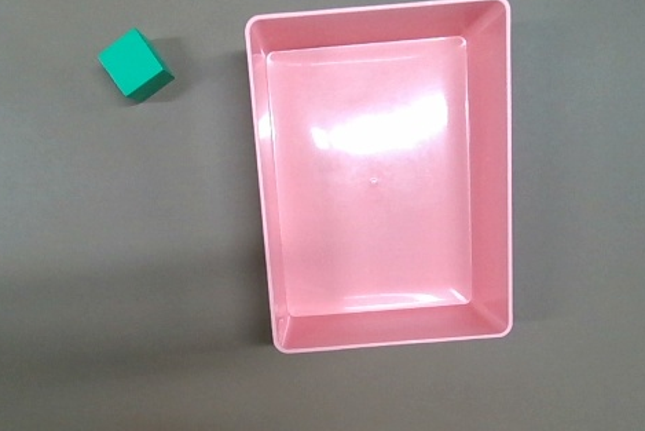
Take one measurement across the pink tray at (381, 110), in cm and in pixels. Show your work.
Actual size: about 32.2 cm
Edges: (376, 8), (402, 343)
Size in pixels = sqrt((402 - 376)^2 + (343 - 8)^2) = 336 px
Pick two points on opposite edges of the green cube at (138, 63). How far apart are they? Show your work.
Actual size: about 5.3 cm
Edges: (114, 82), (156, 51)
Size in pixels = sqrt((156 - 114)^2 + (82 - 51)^2) = 52 px
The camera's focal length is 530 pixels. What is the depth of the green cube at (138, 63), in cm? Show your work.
Distance = focal length * actual size / size in pixels = 530 * 5.3 / 52 = 54.0 cm
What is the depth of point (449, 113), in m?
0.581
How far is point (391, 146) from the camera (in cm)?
59.0
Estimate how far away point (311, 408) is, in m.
0.654
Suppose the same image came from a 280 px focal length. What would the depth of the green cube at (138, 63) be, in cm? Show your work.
Distance = focal length * actual size / size in pixels = 280 * 5.3 / 52 = 28.5 cm
